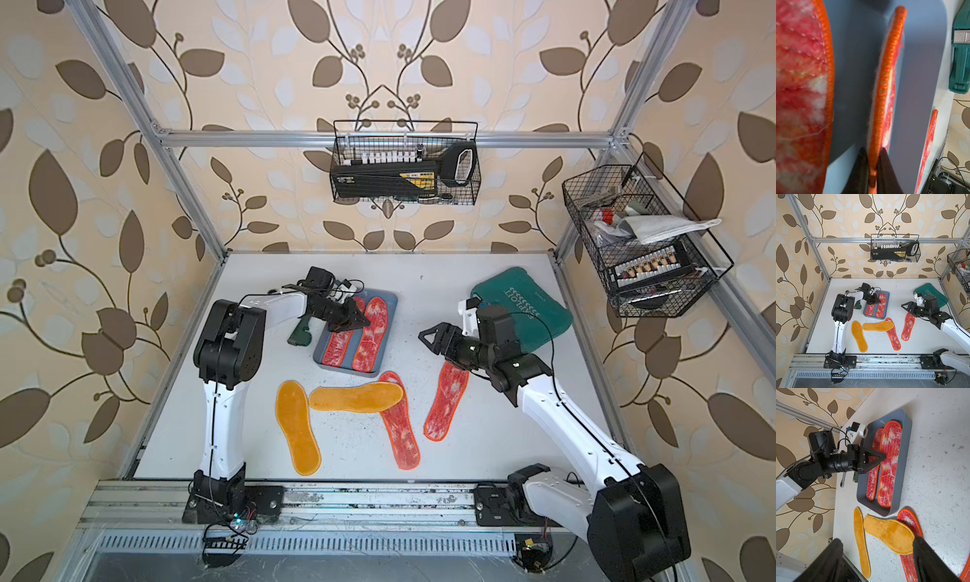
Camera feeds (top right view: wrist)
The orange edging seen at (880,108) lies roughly 0.04m from the fingertips.
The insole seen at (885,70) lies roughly 0.06m from the fingertips.
